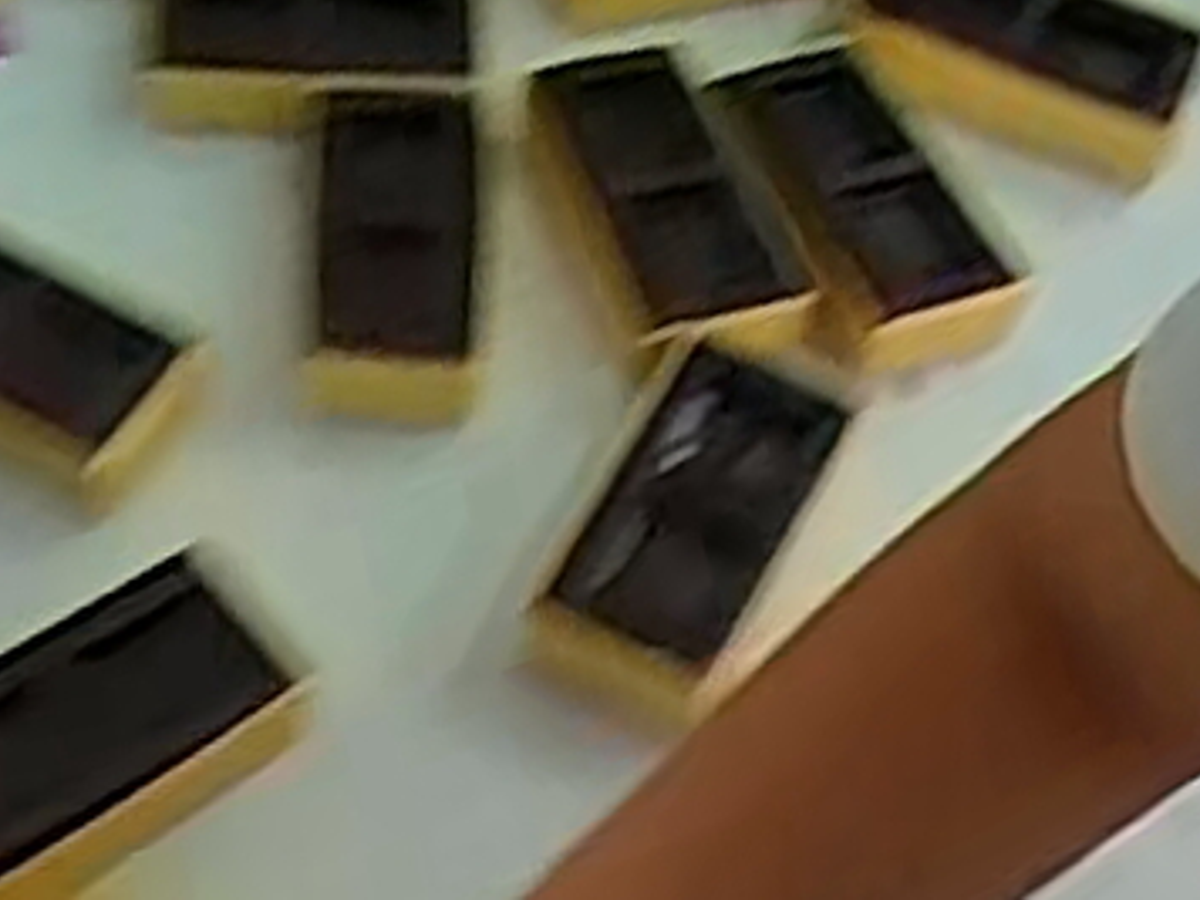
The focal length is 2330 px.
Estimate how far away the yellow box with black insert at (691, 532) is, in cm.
65.9
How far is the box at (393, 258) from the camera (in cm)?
71.4
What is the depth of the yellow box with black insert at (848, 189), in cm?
72.9
